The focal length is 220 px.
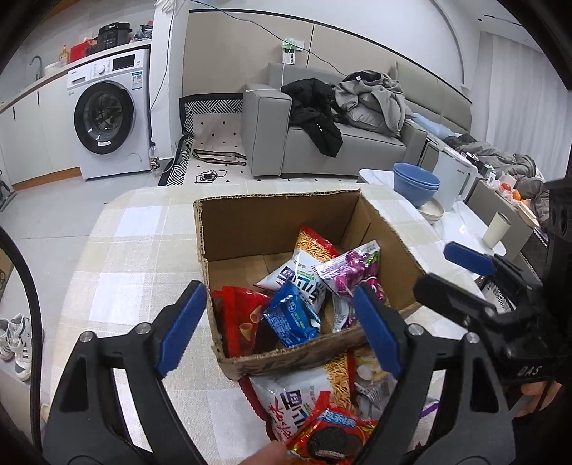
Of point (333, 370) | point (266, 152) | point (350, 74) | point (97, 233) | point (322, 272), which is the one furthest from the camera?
point (350, 74)

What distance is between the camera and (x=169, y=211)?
437mm

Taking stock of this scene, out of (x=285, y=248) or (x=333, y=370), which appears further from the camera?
(x=285, y=248)

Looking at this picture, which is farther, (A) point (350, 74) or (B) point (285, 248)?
(A) point (350, 74)

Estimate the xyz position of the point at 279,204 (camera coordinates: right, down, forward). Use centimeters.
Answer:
(-0.2, -2.8, 30.4)

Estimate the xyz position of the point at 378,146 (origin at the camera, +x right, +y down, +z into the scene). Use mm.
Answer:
(979, -776, 1948)

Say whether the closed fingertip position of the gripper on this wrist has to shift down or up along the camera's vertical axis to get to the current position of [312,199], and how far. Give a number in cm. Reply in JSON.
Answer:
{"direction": "up", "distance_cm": 7.1}

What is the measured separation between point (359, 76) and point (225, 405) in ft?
9.183

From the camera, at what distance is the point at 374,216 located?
0.309 metres

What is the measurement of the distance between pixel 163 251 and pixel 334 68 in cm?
285.8

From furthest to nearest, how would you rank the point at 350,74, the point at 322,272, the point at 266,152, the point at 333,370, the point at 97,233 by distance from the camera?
the point at 350,74 → the point at 266,152 → the point at 97,233 → the point at 322,272 → the point at 333,370

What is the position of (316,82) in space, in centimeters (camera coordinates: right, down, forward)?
(32.6, -128.6, 168.4)

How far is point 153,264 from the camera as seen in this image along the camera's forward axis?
326 mm

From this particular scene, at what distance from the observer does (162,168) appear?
5.959 ft

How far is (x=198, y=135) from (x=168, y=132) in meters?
0.720

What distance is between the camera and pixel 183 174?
1731mm

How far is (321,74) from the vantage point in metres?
2.108

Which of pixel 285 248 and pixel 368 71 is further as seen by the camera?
pixel 368 71

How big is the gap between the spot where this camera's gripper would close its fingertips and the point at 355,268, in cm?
17.0

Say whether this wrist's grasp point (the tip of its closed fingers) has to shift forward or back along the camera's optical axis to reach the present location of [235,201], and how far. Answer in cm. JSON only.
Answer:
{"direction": "forward", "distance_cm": 14.9}

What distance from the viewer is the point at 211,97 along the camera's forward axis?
6.985 feet

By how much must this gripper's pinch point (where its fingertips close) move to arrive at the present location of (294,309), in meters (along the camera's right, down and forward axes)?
(0.015, 0.056, 0.093)

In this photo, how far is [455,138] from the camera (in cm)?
217.5

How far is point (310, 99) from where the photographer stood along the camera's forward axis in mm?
1675

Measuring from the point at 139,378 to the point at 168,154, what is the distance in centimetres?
212.1

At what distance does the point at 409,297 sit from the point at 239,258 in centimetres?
26.7

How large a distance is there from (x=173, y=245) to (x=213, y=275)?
0.358 ft
